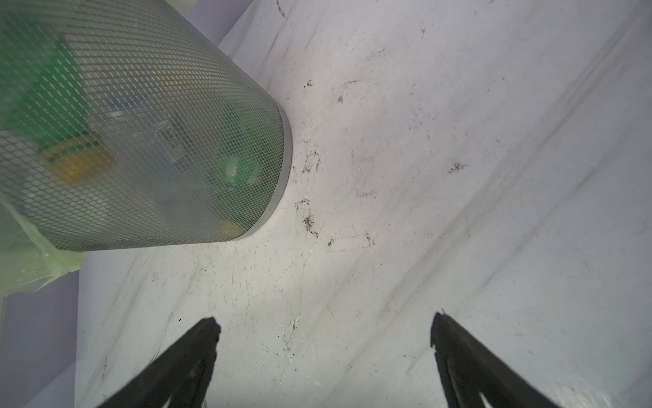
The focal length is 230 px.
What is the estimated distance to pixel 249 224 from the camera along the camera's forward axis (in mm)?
283

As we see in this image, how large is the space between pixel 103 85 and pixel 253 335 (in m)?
0.271

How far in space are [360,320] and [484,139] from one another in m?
0.186

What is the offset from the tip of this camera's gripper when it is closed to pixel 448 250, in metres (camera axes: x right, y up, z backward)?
(0.105, 0.011, -0.096)

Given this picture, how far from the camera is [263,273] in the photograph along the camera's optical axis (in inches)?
11.48

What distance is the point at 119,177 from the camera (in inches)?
6.14

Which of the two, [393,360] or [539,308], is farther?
[393,360]

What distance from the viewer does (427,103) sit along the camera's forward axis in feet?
0.716

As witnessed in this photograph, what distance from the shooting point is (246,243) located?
12.40 inches

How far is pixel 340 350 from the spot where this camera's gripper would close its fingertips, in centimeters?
15.9

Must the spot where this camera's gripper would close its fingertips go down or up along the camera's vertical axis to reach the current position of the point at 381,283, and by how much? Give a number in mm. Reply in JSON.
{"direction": "down", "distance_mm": 24}

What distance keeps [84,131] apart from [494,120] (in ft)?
0.944

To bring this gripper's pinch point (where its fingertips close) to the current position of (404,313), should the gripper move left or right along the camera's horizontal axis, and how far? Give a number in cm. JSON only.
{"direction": "right", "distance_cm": 7.1}

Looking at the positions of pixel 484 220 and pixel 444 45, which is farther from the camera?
pixel 444 45

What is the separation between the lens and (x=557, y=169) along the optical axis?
164mm

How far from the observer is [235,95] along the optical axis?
0.224 metres

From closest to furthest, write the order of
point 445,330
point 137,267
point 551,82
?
point 445,330
point 551,82
point 137,267

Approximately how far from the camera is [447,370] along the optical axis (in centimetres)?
8.4

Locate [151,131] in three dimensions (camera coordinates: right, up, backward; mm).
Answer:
(-122, 45, -162)

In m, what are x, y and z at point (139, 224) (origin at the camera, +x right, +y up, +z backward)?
(-0.152, -0.020, -0.189)

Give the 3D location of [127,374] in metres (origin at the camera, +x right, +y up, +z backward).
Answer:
(-0.364, -0.306, -0.426)

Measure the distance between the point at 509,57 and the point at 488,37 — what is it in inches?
1.03

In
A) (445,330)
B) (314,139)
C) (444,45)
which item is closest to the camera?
(445,330)

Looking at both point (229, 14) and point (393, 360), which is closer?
point (393, 360)

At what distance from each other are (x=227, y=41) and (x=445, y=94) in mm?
393

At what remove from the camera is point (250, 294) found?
298 mm

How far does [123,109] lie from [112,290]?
55.7cm
